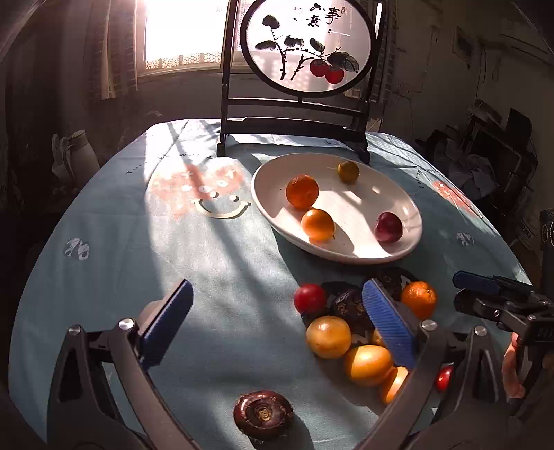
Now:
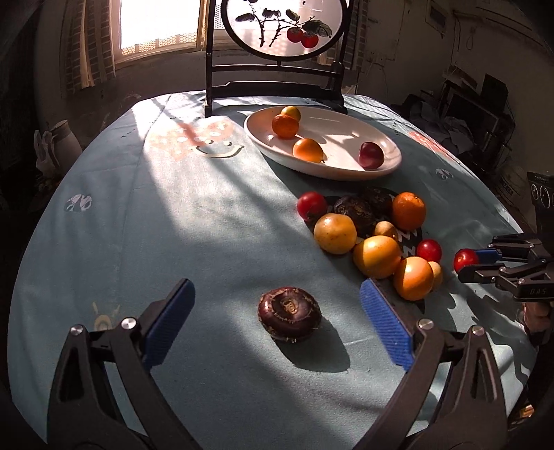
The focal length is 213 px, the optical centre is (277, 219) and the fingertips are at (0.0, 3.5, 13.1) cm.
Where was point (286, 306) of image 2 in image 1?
[260, 412]
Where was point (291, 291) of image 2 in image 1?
[268, 399]
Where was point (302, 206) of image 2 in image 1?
[300, 301]
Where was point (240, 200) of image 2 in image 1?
[235, 282]
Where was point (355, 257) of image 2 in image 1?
[345, 363]
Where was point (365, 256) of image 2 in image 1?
[354, 368]
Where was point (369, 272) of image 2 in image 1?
[355, 381]
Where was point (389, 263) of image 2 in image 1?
[378, 377]
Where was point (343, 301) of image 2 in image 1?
[321, 405]
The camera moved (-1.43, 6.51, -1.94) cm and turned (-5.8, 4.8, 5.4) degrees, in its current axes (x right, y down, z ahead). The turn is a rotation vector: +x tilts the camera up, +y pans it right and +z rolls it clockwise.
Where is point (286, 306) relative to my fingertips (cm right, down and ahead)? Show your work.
In image 1: (260, 412)
Lens distortion: too large to triangulate
Depth by eye ~ 13.1 cm
Right of the camera ~ 0.6 cm
Down from the camera ~ 5.6 cm
Offset = (right, down, depth) - fingertips = (0.6, 5.6, 13.1) - (0.0, 3.5, 13.1) = (0.6, 2.1, 0.0) cm
Between the fingers? no
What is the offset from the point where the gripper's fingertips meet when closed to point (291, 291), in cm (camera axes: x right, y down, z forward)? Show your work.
In image 1: (268, 399)
Lens distortion: too large to triangulate
Depth by eye ~ 14.1 cm
Right of the camera ~ 1.0 cm
Down from the camera ~ 5.0 cm
Offset = (right, down, depth) - fingertips = (1.0, 5.0, 14.1) - (0.0, 3.5, 13.1) = (1.0, 1.5, 1.0) cm
Between the fingers? maybe
